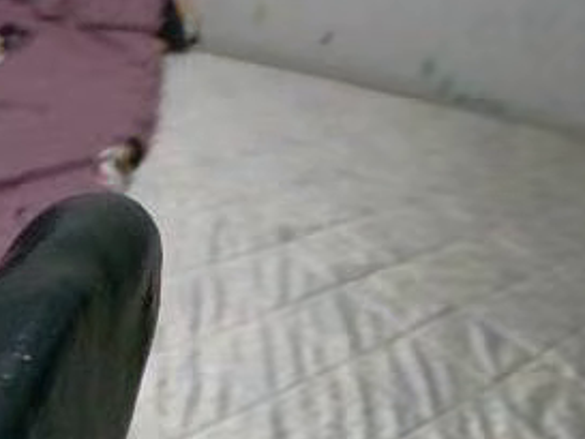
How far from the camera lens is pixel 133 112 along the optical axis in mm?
1083

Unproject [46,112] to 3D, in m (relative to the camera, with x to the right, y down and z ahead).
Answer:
(-0.282, -0.124, 1.021)

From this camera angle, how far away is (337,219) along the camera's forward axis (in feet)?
3.311

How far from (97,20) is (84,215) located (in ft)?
4.095

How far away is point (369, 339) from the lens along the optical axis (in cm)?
81.3

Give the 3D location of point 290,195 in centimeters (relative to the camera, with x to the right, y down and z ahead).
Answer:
(-0.1, -2.9, 103.9)

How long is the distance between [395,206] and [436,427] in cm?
40.5

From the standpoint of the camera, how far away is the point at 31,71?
43.33 inches

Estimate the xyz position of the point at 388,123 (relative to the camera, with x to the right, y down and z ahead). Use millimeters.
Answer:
(150, -150, 1335)

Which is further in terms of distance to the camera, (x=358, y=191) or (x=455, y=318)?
(x=358, y=191)

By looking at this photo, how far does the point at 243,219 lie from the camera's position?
0.961m

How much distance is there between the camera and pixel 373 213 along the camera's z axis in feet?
3.433

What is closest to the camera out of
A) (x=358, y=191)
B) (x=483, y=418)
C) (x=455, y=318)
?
(x=483, y=418)

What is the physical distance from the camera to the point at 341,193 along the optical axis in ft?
3.533

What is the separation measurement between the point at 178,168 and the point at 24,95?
201 mm

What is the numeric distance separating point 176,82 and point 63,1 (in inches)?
8.09

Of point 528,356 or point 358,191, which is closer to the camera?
point 528,356

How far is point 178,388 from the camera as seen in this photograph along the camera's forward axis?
702 mm

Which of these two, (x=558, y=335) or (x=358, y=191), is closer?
(x=558, y=335)

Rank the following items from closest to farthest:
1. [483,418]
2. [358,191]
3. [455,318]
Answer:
[483,418]
[455,318]
[358,191]

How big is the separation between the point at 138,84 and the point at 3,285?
1.105 m

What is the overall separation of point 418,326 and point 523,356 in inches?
4.23

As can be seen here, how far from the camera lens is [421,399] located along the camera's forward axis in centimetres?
75.2
